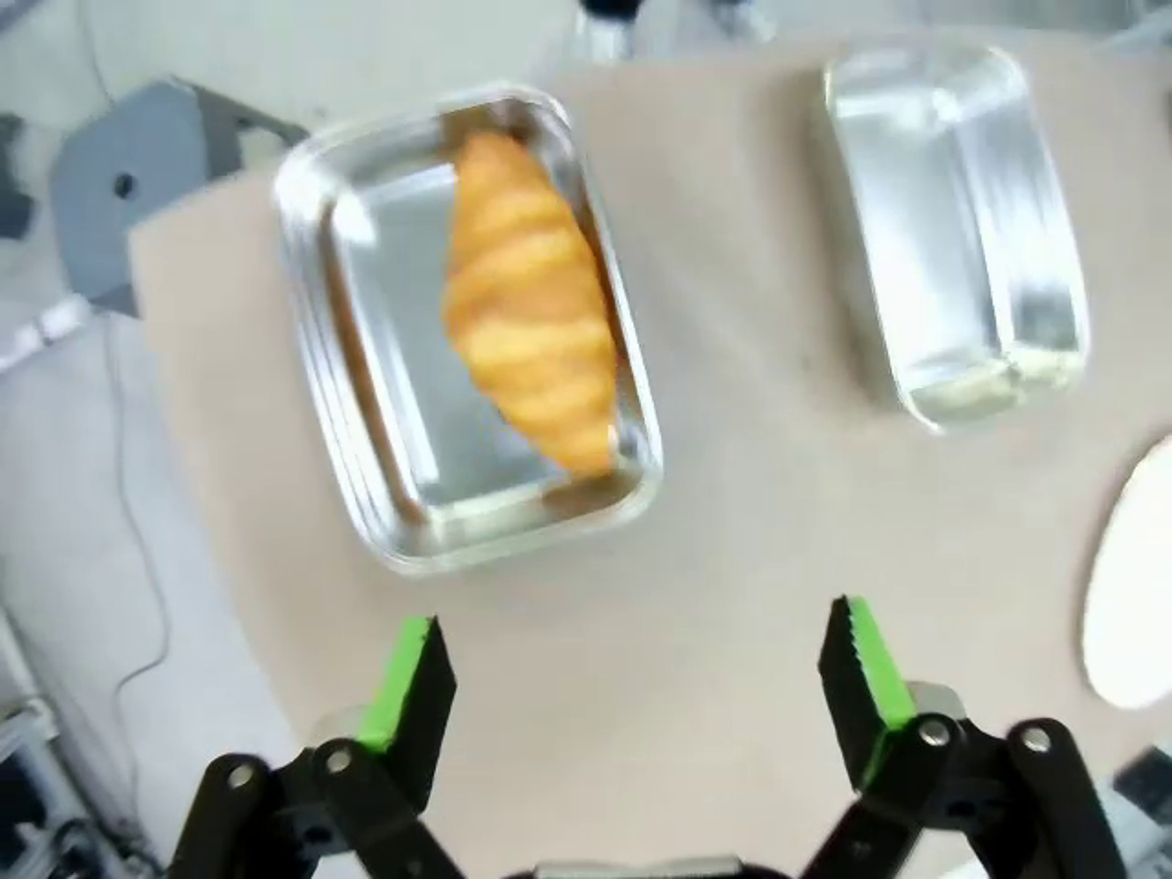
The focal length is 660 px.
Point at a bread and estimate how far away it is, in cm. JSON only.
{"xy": [530, 303], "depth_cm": 24.0}
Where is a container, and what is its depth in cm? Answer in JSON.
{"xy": [394, 350], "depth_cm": 30.2}
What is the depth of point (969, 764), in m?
0.082
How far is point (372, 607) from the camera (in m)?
0.324
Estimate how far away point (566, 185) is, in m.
0.264
